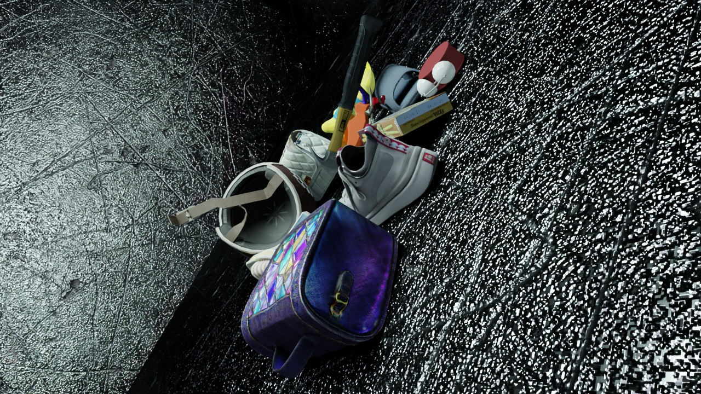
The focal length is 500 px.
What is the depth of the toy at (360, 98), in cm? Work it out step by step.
Edges: (371, 66), (323, 131)
True size ≈ 23.1 cm
Size in pixels = √((371 − 323)² + (131 − 66)²) = 81 px
Distance from the camera = focal length × true size / size in pixels = 500 × 23.1 / 81 = 142.6 cm
